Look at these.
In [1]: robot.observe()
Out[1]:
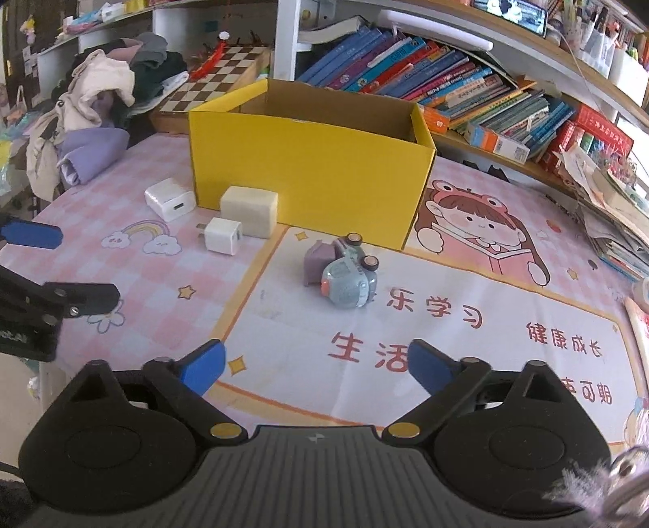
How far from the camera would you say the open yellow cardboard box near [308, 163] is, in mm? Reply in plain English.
From the lens, the open yellow cardboard box near [308, 163] is about 265mm away.
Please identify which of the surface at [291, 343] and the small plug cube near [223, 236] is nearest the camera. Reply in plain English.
When the surface at [291, 343] and the small plug cube near [223, 236] are compared by distance to the camera, the closer is the surface at [291, 343].
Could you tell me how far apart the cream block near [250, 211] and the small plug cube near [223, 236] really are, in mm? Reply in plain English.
A straight line from the cream block near [250, 211] to the small plug cube near [223, 236] would be 37mm long.
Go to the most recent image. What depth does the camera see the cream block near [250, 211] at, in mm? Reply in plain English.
Judging by eye, the cream block near [250, 211] is 285mm from the camera.
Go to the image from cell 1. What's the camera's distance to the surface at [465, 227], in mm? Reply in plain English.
Relative to the camera, the surface at [465, 227] sits at a depth of 366mm.
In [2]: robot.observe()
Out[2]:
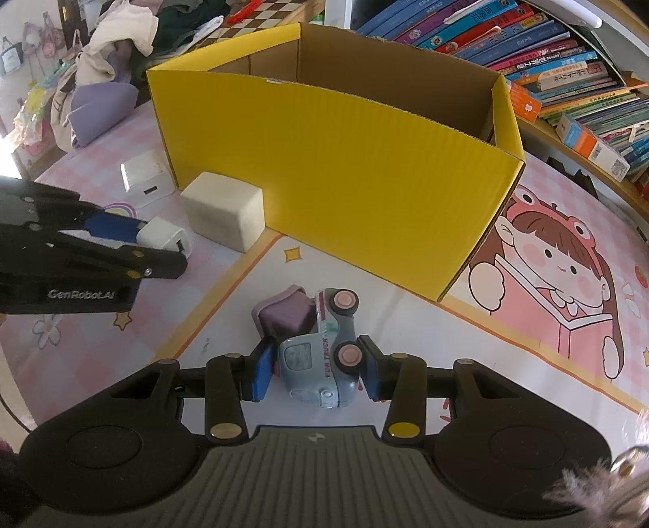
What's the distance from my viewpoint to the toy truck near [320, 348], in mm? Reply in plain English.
The distance between the camera and the toy truck near [320, 348] comes out to 121mm.
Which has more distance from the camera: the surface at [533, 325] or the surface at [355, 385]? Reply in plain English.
Comparing the surface at [355, 385] with the surface at [533, 325], the object at greater depth is the surface at [533, 325].
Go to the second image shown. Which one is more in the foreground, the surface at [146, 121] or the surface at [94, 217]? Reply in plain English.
Depth-wise, of the surface at [146, 121] and the surface at [94, 217], the nearer is the surface at [94, 217].
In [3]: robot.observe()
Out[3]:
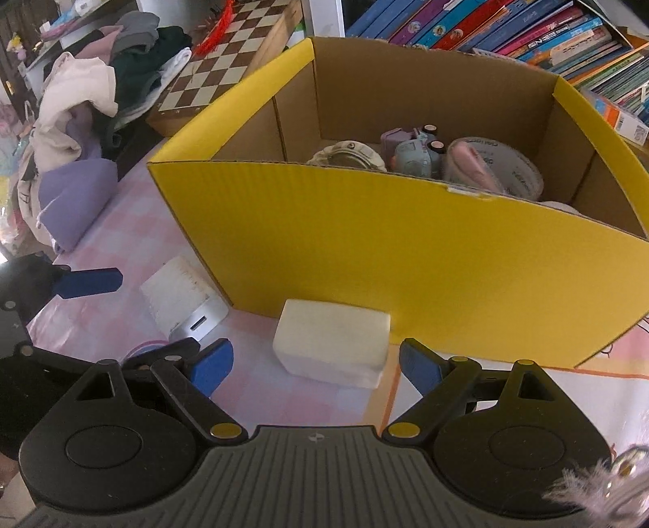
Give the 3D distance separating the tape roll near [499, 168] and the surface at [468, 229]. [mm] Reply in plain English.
In the real scene, the tape roll near [499, 168] and the surface at [468, 229] are separated by 175mm, point to point.
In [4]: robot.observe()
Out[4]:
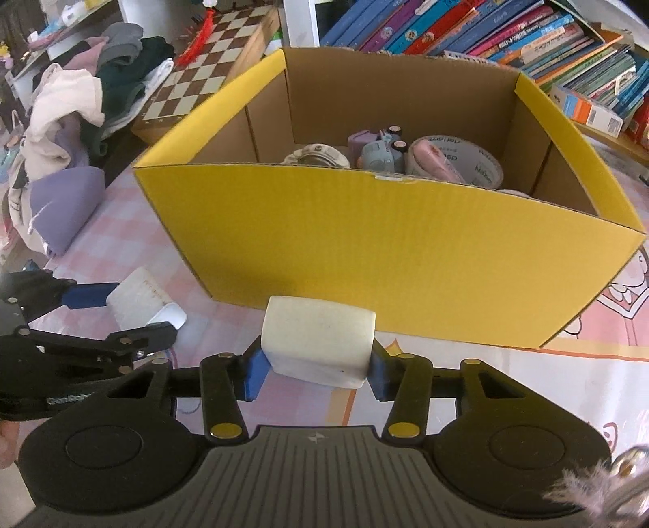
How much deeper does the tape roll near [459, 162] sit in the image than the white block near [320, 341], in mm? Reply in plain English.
From the viewpoint, the tape roll near [459, 162] is farther than the white block near [320, 341] by approximately 109mm.
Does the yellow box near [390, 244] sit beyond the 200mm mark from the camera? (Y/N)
N
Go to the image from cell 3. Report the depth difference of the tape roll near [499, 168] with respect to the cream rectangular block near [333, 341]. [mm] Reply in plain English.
Along the viewing axis, the tape roll near [499, 168] lies beyond the cream rectangular block near [333, 341] by 67mm.
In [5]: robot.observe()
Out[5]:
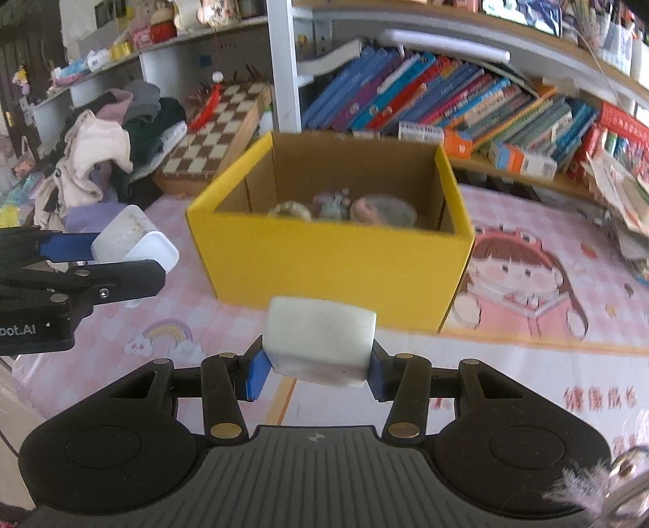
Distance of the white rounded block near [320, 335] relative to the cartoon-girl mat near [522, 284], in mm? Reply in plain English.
Straight-line distance, the cartoon-girl mat near [522, 284] to the white rounded block near [320, 335]: 328mm.
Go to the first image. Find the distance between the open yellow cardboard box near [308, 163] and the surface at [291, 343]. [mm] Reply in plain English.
The segment joining the open yellow cardboard box near [308, 163] and the surface at [291, 343] has a length of 159mm.
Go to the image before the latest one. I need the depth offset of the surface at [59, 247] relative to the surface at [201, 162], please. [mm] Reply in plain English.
From the viewpoint, the surface at [59, 247] is farther than the surface at [201, 162] by approximately 96mm.
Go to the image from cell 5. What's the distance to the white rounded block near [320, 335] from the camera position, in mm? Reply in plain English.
The range from the camera to the white rounded block near [320, 335] is 122mm.
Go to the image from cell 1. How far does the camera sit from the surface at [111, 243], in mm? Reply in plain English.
The camera depth at the surface at [111, 243] is 278mm.
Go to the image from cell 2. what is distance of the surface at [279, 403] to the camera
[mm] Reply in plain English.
The camera is separated from the surface at [279, 403] by 155mm.
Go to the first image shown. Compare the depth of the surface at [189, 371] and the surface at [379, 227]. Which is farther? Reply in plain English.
Of the surface at [189, 371] and the surface at [379, 227], the one with the larger depth is the surface at [379, 227].
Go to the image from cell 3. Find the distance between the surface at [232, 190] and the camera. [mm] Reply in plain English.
Seen from the camera, the surface at [232, 190] lies at a depth of 101mm.
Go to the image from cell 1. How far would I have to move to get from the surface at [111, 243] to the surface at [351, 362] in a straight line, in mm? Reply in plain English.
The surface at [351, 362] lies at a distance from the surface at [111, 243] of about 276mm.
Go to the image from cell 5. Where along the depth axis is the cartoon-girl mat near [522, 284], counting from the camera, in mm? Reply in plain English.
The cartoon-girl mat near [522, 284] is at a depth of 318mm.
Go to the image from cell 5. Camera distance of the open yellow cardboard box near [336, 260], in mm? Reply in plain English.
Relative to the camera, the open yellow cardboard box near [336, 260] sits at a depth of 241mm.
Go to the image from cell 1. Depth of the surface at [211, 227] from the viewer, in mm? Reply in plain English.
The depth of the surface at [211, 227] is 270mm.
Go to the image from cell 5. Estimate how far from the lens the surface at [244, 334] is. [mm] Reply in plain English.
Along the camera's viewing axis, the surface at [244, 334] is 292mm out.
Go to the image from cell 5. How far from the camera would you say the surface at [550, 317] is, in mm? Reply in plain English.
The estimated depth of the surface at [550, 317] from the camera is 277mm.
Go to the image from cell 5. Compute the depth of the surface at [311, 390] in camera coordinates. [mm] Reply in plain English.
The surface at [311, 390] has a depth from the camera of 247mm.
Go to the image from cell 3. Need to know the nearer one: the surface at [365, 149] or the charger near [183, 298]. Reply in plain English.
From the camera's viewpoint, the closer of the surface at [365, 149] and the charger near [183, 298] is the charger near [183, 298].
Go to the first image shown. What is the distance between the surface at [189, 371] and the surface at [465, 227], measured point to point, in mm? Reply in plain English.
The segment joining the surface at [189, 371] and the surface at [465, 227] has a length of 376mm.
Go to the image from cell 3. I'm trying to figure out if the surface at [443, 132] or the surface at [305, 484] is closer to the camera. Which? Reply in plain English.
Checking the surface at [443, 132] against the surface at [305, 484], the one with less depth is the surface at [305, 484].
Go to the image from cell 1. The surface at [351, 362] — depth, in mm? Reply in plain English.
The camera sees the surface at [351, 362] at a depth of 216mm.
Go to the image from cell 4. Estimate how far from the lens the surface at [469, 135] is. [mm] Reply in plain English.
The range from the camera to the surface at [469, 135] is 254mm.
